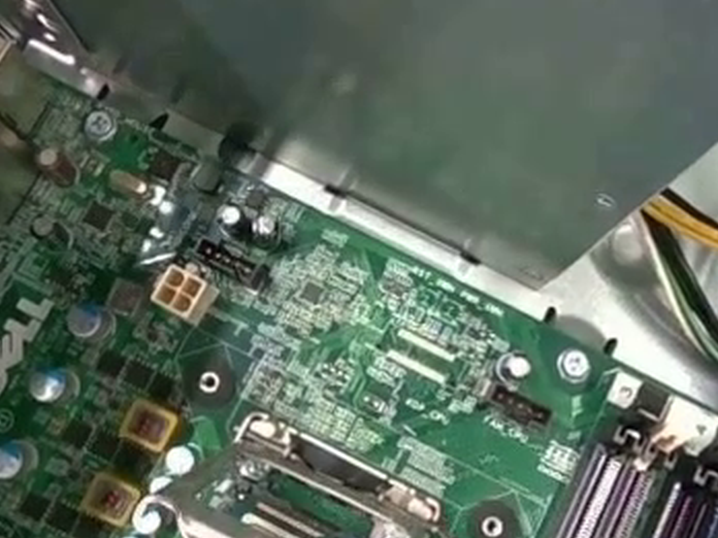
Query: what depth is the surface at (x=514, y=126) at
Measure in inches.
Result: Close to 5.1 inches.
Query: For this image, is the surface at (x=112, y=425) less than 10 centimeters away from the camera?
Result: nope
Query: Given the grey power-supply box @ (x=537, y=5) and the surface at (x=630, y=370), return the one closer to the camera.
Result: Looks like the grey power-supply box @ (x=537, y=5).
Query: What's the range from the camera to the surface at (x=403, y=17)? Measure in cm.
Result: The surface at (x=403, y=17) sits about 11.5 centimeters away.
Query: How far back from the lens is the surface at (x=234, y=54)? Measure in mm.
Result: 162 millimeters from the camera.
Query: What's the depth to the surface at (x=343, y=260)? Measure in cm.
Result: The surface at (x=343, y=260) sits about 20.3 centimeters away.
